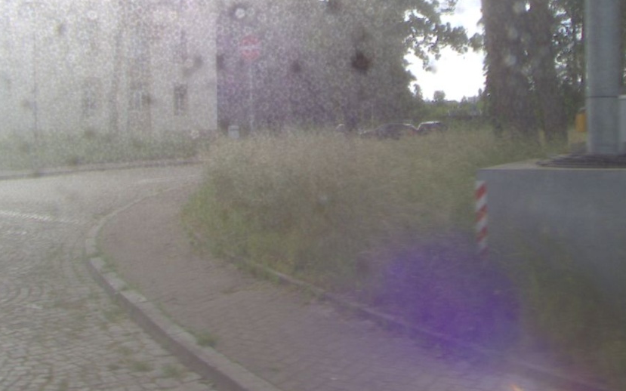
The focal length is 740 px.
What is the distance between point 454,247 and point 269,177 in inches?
151

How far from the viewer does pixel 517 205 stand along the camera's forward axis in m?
4.98

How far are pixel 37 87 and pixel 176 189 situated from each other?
27.6 metres

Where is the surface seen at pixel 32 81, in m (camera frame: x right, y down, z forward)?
(-15.79, -6.14, 41.04)

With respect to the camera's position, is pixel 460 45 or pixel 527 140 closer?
pixel 527 140

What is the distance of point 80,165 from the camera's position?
84.7 feet

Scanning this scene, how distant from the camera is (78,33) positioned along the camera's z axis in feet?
142

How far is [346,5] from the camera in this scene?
18.6 m

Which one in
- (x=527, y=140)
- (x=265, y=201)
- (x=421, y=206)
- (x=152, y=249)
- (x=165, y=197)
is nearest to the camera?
(x=421, y=206)

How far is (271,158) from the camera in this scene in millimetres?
9320

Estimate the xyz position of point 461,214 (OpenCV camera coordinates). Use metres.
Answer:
(1.10, 0.13, 5.54)

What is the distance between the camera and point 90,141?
29098mm

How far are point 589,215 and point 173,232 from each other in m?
6.66

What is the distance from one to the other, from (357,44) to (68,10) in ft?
89.0

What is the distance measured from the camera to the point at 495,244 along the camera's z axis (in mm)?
4730

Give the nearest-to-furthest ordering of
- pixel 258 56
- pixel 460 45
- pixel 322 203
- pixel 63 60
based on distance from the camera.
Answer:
1. pixel 322 203
2. pixel 258 56
3. pixel 460 45
4. pixel 63 60

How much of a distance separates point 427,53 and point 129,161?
43.1 ft

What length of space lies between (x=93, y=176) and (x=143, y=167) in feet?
14.6

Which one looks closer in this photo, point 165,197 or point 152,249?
point 152,249

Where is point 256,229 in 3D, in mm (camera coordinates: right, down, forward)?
(-647, 361, 8424)

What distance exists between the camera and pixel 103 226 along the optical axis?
11.0m

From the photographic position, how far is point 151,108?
4903 centimetres

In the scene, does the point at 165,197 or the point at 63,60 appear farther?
the point at 63,60
